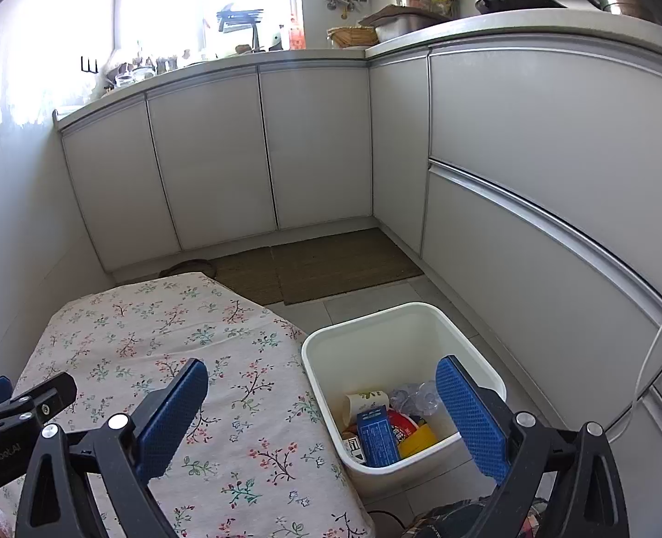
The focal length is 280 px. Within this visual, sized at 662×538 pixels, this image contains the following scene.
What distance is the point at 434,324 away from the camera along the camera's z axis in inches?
16.40

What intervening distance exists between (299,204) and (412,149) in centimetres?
48.4

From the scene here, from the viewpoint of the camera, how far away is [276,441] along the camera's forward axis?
0.258m

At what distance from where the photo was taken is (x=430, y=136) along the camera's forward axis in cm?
66.3

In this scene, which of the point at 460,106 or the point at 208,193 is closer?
the point at 460,106

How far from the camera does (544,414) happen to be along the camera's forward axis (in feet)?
1.434

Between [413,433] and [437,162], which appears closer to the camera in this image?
[413,433]

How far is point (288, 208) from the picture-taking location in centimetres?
107.2

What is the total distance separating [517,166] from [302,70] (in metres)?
0.763

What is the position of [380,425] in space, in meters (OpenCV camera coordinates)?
(0.082, 0.252, 0.407)

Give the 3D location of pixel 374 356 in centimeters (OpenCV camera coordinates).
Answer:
(7.0, 13.9, 44.0)

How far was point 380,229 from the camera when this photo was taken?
1.233m

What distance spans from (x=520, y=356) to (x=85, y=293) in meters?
1.362

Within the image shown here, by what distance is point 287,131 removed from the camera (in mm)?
911

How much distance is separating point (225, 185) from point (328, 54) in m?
0.603

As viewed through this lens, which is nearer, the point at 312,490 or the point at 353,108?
the point at 312,490

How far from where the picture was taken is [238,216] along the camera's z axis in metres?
1.027

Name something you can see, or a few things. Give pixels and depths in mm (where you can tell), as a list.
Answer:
- plaid cloth (439, 536)
- paper cup (367, 400): 465 mm
- white bin (476, 360): 334 mm
- white cable (645, 364)
- crumpled clear bottle (416, 395)
- brown mat (328, 268): 1008 mm
